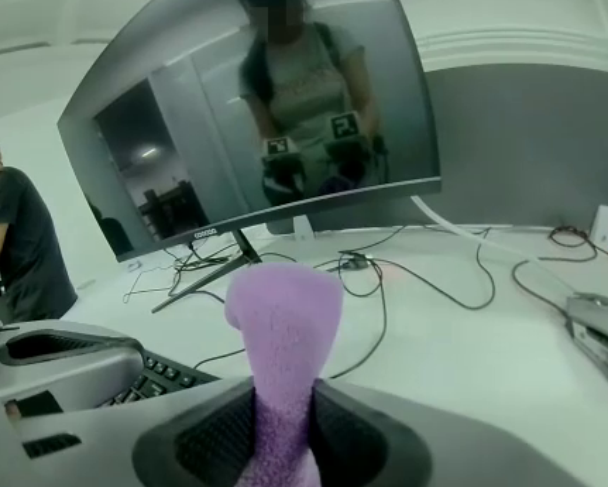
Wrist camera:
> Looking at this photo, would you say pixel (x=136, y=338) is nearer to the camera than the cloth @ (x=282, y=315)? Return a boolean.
False
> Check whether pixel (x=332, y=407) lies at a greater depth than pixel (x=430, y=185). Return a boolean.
False
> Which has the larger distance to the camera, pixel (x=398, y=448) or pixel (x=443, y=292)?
Pixel (x=443, y=292)
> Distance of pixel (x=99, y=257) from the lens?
1.122 m
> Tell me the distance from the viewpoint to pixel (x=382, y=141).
0.205 m
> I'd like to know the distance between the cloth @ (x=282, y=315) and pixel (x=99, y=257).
1.759 m
